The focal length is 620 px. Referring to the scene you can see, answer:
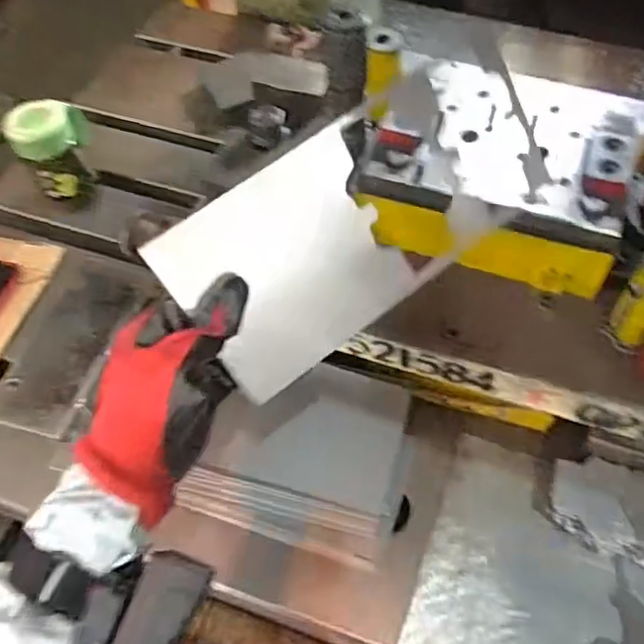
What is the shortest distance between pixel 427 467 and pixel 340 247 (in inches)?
11.69

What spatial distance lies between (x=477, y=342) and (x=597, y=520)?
0.613 ft

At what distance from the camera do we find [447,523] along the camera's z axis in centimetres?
57.7

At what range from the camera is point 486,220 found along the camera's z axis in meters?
0.42

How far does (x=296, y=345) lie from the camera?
0.39 metres

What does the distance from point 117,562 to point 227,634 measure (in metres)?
1.05

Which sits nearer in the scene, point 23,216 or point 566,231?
point 566,231

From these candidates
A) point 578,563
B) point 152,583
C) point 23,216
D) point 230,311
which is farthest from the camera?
point 23,216

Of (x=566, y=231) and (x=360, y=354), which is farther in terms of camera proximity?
(x=360, y=354)

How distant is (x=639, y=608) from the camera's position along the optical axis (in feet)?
1.72

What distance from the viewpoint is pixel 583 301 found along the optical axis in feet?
1.73

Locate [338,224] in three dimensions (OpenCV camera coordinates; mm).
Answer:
(11, -61, 381)

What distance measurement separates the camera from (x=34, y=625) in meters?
0.31

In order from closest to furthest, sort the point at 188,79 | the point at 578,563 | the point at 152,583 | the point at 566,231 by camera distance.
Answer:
the point at 152,583 → the point at 566,231 → the point at 578,563 → the point at 188,79

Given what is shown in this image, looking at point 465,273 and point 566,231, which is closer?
point 566,231

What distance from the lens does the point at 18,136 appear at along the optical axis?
2.378ft

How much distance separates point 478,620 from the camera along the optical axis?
21.27 inches

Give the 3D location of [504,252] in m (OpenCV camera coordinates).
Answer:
(0.165, -0.063, 0.540)

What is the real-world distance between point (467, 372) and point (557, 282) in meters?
0.12

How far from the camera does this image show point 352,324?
40.3 cm

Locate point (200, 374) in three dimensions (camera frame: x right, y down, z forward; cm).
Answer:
(-6.4, 2.7, 34.3)

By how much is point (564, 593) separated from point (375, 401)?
0.25m

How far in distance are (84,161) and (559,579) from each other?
727 mm
